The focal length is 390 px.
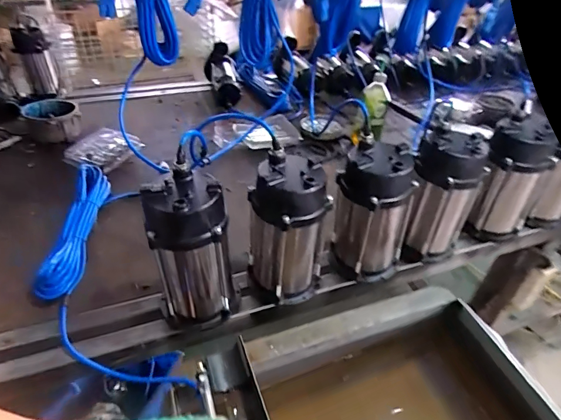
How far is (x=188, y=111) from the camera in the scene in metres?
1.239

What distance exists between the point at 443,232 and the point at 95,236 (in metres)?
0.722

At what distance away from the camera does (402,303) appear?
73.3cm

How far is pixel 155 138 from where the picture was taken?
46.82 inches

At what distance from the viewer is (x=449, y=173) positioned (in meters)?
0.692

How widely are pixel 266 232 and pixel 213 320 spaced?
17.9cm

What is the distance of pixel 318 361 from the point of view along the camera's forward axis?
710mm

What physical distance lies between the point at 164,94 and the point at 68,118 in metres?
0.400

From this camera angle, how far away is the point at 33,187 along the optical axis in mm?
972

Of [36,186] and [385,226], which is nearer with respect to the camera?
[385,226]

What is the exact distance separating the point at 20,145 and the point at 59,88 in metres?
0.272

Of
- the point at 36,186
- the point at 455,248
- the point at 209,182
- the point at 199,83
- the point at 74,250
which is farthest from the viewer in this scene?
the point at 199,83

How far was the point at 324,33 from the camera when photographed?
0.845 m

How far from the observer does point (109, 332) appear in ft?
2.169

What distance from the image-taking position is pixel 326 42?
0.862 metres

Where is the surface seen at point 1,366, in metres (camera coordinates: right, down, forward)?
(-0.436, 0.245, 0.606)

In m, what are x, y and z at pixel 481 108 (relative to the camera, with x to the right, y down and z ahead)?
(0.667, -0.336, 1.286)

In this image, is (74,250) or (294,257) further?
(74,250)

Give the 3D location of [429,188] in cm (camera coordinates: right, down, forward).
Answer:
(28.4, -4.2, 74.0)

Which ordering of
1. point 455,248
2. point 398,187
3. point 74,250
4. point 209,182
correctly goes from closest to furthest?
1. point 209,182
2. point 398,187
3. point 74,250
4. point 455,248

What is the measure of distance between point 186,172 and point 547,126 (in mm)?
691

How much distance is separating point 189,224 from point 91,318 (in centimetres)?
30.2
